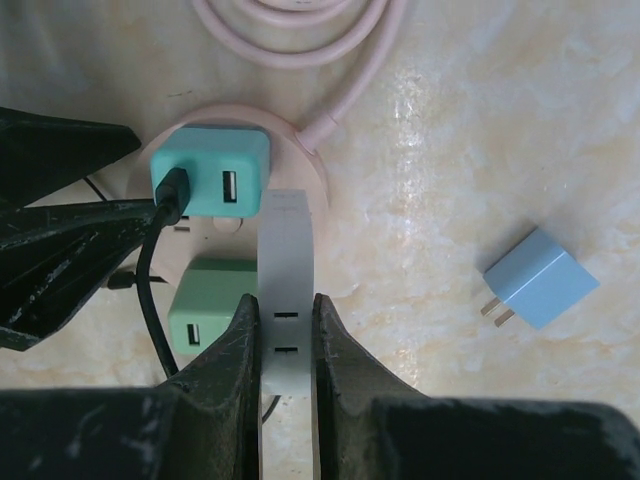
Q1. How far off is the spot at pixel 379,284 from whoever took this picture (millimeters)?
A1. About 265 millimeters from the camera.

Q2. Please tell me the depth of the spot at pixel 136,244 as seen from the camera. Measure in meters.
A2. Maybe 0.194 meters.

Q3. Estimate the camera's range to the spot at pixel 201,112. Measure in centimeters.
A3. About 21.2 centimeters.

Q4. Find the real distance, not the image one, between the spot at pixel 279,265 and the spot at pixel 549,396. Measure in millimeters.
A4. It comes to 276 millimeters.

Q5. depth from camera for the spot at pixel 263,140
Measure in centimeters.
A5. The depth is 17.3 centimeters.

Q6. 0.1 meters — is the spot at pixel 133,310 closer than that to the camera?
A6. no

